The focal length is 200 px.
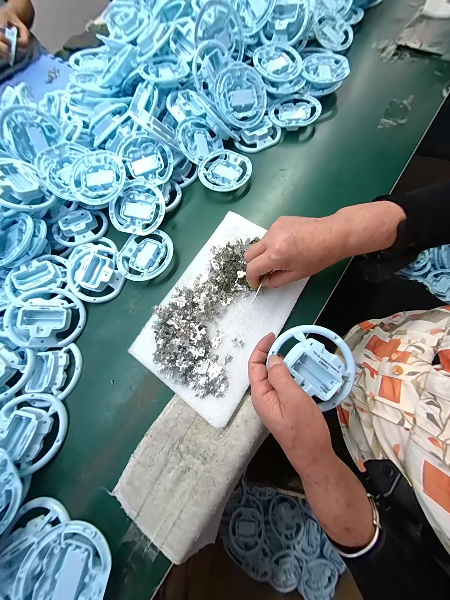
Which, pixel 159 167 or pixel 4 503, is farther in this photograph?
pixel 159 167

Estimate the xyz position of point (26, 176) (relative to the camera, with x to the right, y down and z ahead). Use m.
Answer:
(-0.358, -0.222, 0.356)

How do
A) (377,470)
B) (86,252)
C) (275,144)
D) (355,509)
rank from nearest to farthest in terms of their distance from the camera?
1. (355,509)
2. (377,470)
3. (86,252)
4. (275,144)

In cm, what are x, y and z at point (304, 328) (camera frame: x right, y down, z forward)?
(9.9, 3.6, 24.8)

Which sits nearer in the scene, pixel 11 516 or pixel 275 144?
pixel 11 516

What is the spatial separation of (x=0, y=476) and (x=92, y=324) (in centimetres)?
21.8

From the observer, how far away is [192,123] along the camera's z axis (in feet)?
1.401

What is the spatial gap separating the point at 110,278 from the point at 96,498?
1.031 ft

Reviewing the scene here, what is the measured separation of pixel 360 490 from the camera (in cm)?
21.5

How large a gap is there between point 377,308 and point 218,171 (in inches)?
20.67

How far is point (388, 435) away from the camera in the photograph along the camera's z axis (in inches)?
10.34

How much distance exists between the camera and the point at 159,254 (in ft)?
1.185

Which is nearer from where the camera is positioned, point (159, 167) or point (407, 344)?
point (407, 344)

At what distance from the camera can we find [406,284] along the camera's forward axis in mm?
480

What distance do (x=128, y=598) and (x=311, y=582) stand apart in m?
0.745

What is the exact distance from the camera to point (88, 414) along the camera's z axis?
30.5 centimetres

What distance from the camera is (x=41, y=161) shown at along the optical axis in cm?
35.8

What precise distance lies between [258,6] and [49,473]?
978 millimetres

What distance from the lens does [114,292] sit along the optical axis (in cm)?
35.8

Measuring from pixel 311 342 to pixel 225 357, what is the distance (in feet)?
0.394

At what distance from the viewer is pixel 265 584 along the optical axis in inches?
25.15

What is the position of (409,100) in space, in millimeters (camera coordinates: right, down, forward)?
(391, -423, 419)

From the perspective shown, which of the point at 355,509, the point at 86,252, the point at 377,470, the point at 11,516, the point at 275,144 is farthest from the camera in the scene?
the point at 275,144
